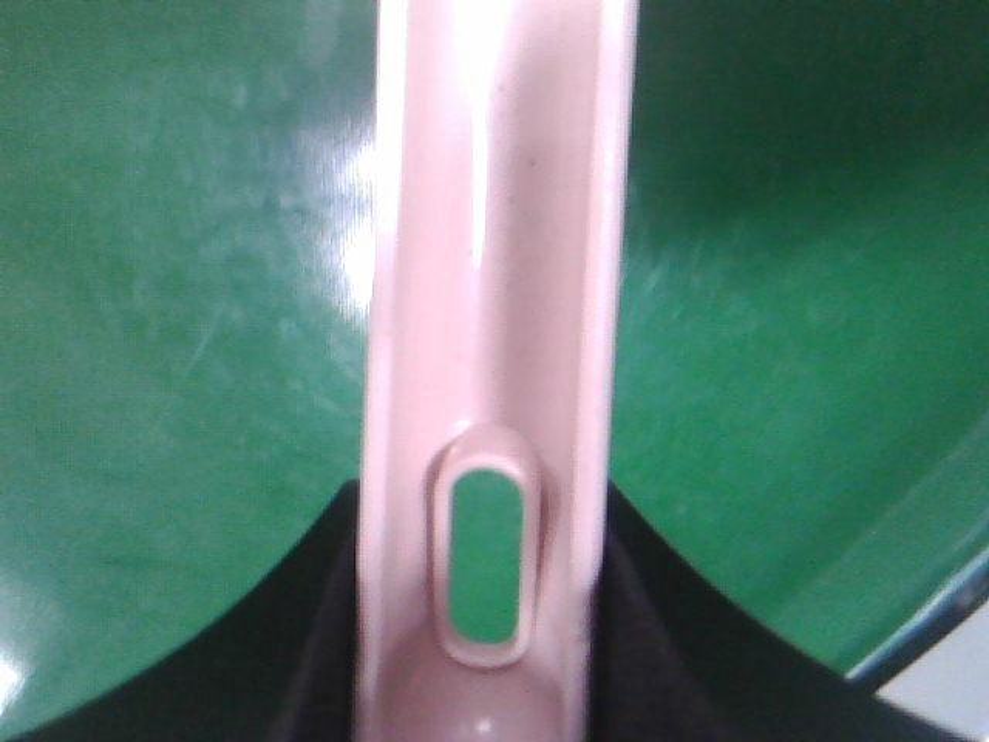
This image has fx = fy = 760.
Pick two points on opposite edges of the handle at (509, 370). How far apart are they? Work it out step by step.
Real size ≈ 3.1 cm
Edge pixels: (367, 365), (613, 375)
Apparent size = √((613 − 367)² + (375 − 365)²) = 246 px
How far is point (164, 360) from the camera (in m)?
0.233
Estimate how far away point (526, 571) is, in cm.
10.2
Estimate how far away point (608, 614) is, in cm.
8.3
